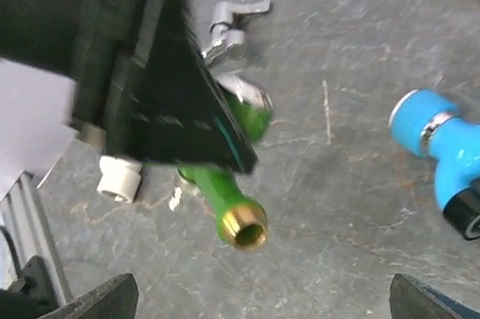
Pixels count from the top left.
If x increases rightward in the image, is the image x of the white elbow fitting minus the image x of the light blue faucet negative or positive?
Answer: negative
If the light blue faucet were moved to exactly where the white elbow fitting is, would it look smaller in the photo?
Answer: yes
To put the white elbow fitting dead centre, is aiming the camera a bit more to the left the correct fix?
Answer: yes
Swinging the camera left or right would put the light blue faucet farther from the centre of view. Which is it?
Answer: left
Sweeping upward from the bottom border of the picture, would the white elbow fitting be reached after the light blue faucet?
Answer: no
